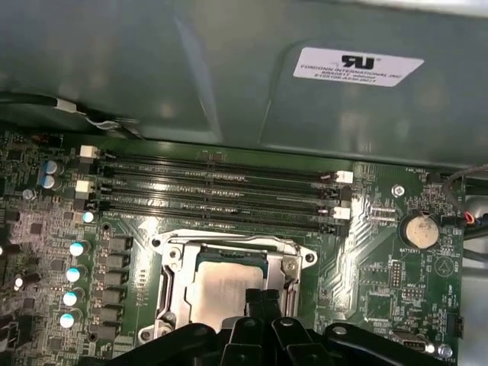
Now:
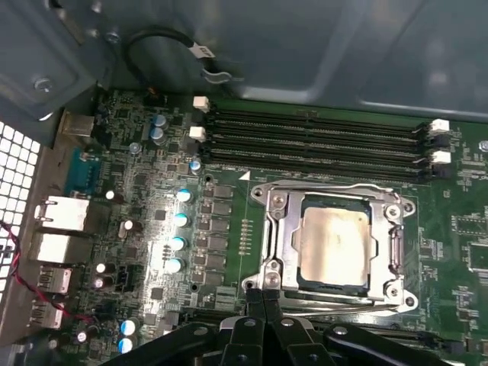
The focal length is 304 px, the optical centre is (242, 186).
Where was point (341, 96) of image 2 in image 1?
[244, 141]
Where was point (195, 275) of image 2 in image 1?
[93, 325]
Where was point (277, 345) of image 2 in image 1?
on the gripper
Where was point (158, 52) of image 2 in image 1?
[25, 108]
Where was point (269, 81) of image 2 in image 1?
[165, 125]
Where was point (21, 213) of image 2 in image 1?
out of view
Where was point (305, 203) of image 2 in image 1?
[200, 257]
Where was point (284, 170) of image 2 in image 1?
[184, 218]
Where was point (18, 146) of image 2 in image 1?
out of view
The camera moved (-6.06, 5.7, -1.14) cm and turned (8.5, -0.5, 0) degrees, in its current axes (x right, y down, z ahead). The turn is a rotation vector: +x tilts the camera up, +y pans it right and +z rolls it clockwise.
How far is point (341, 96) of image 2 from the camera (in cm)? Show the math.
Same point in image 1: (244, 141)
Lens distortion: small
With the camera's turn undone = (244, 141) rotated by (-8.5, 0.5, 0) degrees = (247, 186)
Parallax in x = 247 - 341 = -94 px
Pixels from centre = 247 - 242 = 5 px
Depth = (focal length * move right - pixels from centre * move ahead) / parallax = (304 * (-6.06) - 5 * (-1.14)) / (-94) = (-1842.24 - (-5.7)) / (-94) = -1836.54 / (-94) = 19.5 cm
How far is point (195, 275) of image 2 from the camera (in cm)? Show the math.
Same point in image 1: (93, 325)
Lens distortion: small
With the camera's turn undone = (93, 325) rotated by (-8.5, 0.5, 0) degrees = (84, 383)
Parallax in x = 84 - 195 = -111 px
Pixels from centre = 84 - 242 = -158 px
Depth = (focal length * move right - pixels from centre * move ahead) / parallax = (304 * (-6.06) - (-158) * (-1.14)) / (-111) = (-1842.24 - 180.12) / (-111) = -2022.36 / (-111) = 18.2 cm
